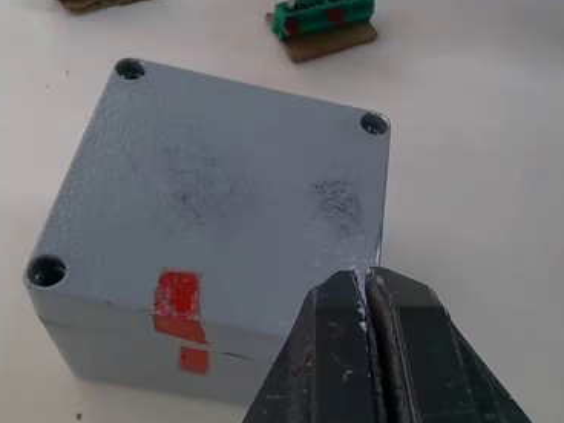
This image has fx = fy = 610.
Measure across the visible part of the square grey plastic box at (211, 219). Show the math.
Actual size ~ 8.4 cm
Edge pixels: (173, 391), (242, 83)
Apparent size = sqrt((242 - 173)**2 + (391 - 83)**2) = 316 px
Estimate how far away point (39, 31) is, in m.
0.23
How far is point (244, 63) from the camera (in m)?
0.24
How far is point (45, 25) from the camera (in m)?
0.23
